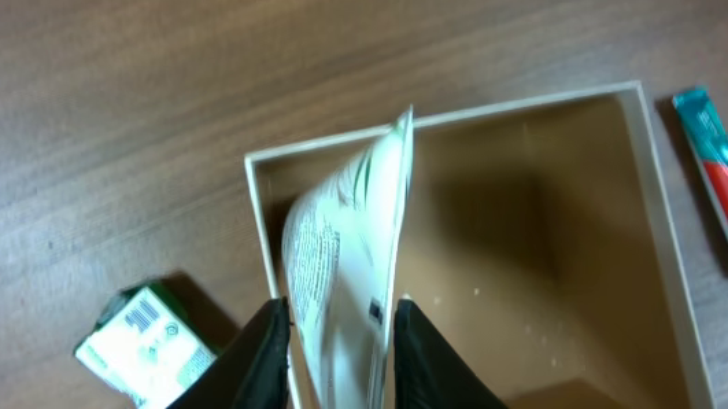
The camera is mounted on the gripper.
you're the gripper. is the green packet at pixel <144, 352> less than 30 cm from your fingertips? Answer: Yes.
